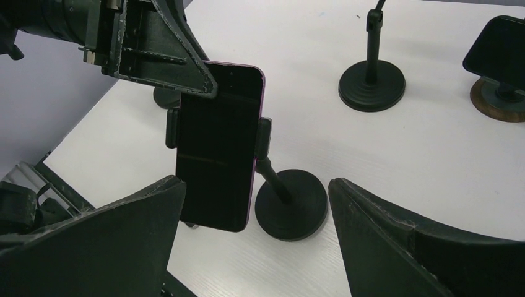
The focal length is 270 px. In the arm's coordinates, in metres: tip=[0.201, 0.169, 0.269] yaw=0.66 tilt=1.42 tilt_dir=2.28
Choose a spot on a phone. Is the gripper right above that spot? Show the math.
Phone: pixel (217, 149)
Spot straight below the gripper: (315, 256)
Error right in the picture ≈ -0.051 m
Error up in the picture ≈ 0.055 m
Picture right, in the arm's axes = (cos(yaw), sin(yaw)) = (cos(0.66), sin(0.66)) = (0.790, 0.613)
Picture up, in the arm's axes = (-sin(yaw), cos(yaw)) = (-0.613, 0.790)
Move = error right × picture right + error up × picture up = -0.051 × (0.790, 0.613) + 0.055 × (-0.613, 0.790) = (-0.074, 0.012) m
Goal = tip + move = (0.201, 0.169) + (-0.074, 0.012) = (0.127, 0.181) m
Length of the move = √((-0.074)² + 0.012²) = 0.075 m
Lined up (within 0.02 m)? 0.075 ≥ 0.02, so no
